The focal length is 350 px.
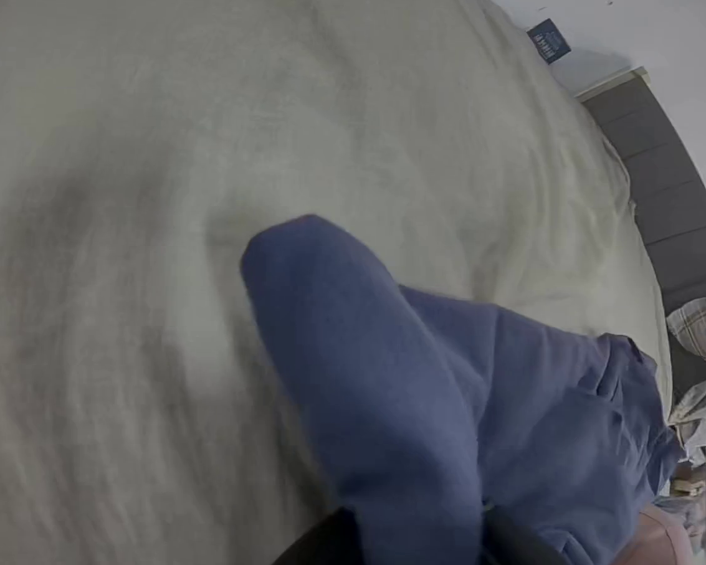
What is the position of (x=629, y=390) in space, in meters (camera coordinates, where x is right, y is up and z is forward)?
(0.238, -0.089, 0.233)

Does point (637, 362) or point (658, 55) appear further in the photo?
point (658, 55)

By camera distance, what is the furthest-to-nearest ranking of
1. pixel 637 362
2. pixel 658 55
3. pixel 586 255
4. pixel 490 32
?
1. pixel 658 55
2. pixel 490 32
3. pixel 586 255
4. pixel 637 362

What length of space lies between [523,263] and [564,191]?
214 millimetres

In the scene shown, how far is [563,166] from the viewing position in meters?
0.388

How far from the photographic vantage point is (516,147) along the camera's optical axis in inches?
11.20

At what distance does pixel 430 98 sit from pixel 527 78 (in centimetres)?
34.8

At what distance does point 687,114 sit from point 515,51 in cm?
143.6

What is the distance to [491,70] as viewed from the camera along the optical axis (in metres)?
0.320

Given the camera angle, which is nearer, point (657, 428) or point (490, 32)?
point (657, 428)

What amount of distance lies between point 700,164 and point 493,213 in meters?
2.180

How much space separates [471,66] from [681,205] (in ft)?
3.098

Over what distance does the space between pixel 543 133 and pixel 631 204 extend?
0.758 m

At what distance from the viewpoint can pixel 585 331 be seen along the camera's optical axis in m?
0.285

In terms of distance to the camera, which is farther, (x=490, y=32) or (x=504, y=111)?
(x=490, y=32)

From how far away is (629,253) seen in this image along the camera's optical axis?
623 mm

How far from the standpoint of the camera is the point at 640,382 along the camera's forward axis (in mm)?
238

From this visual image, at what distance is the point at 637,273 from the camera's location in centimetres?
63.2

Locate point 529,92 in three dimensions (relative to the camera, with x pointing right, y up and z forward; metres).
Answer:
(0.219, 0.261, 0.391)

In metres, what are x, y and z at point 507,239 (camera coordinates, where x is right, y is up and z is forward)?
(0.098, 0.030, 0.212)

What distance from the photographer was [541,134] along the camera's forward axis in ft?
1.164

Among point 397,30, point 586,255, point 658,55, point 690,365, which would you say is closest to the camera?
point 397,30

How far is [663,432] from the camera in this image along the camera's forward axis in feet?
0.704
